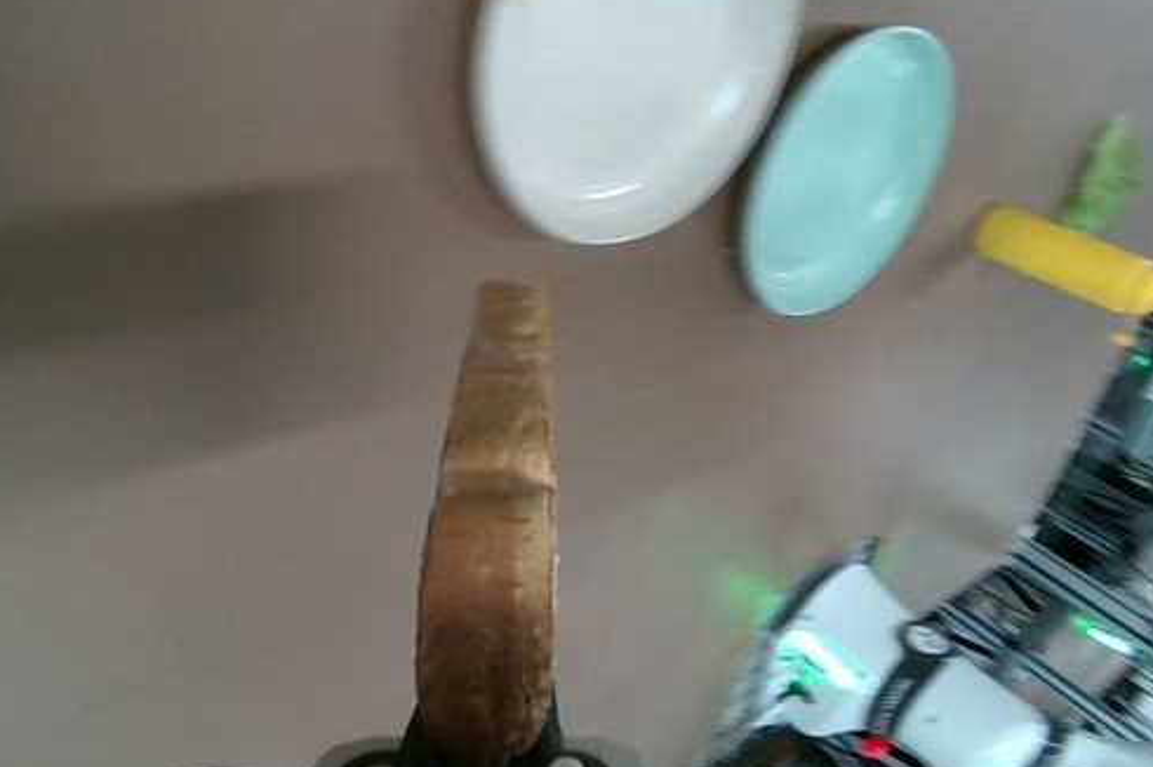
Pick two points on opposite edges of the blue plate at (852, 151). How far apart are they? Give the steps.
True size ≈ 20.3 cm
Opposite edges: (774, 311), (915, 29)
Apparent size = √((915 - 774)² + (311 - 29)²) = 315 px
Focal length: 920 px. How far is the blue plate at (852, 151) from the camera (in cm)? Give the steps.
Depth = focal length × true size / apparent size = 920 × 20.3 / 315 = 59.3 cm
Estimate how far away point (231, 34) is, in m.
0.34
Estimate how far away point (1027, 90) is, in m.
0.78
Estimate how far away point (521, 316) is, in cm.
19.1
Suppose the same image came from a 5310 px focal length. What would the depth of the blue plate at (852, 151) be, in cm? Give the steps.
Depth = focal length × true size / apparent size = 5310 × 20.3 / 315 = 342.2 cm
